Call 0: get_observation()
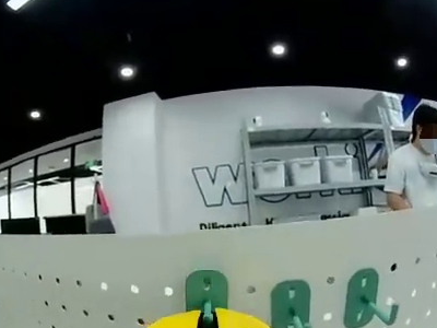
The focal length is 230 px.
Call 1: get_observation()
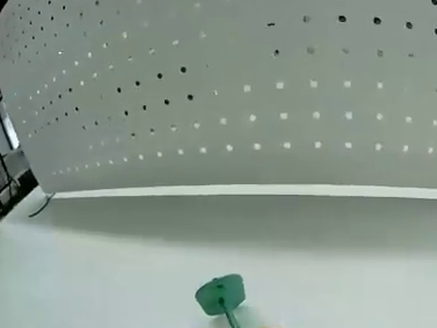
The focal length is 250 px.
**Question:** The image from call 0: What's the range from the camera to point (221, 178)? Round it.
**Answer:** approx. 2.6 meters

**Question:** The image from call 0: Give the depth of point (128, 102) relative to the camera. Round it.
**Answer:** approx. 2.6 meters

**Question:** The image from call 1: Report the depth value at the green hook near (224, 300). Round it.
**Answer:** approx. 0.1 meters

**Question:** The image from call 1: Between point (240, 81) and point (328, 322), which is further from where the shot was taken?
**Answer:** point (240, 81)

